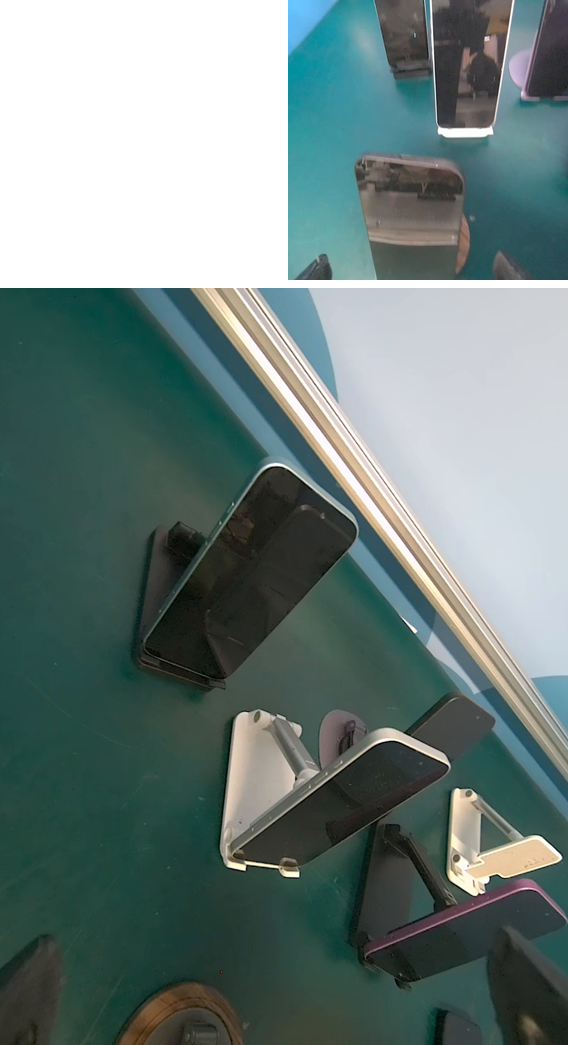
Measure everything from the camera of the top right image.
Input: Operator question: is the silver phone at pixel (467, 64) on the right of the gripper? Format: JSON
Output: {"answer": true}
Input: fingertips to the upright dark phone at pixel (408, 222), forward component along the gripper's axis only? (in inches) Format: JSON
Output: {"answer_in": 1.6}
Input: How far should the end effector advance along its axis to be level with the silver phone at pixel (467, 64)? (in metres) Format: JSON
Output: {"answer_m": 0.158}
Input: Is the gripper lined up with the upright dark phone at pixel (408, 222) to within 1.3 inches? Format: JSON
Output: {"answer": true}
